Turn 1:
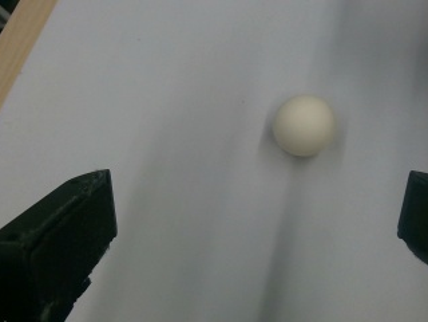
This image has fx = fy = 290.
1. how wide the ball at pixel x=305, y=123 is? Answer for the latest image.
About 39 mm.
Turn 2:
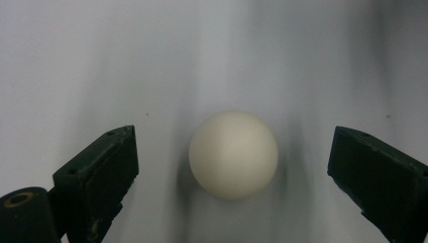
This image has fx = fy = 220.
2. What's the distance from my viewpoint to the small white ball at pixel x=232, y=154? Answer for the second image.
Roughly 87 mm.
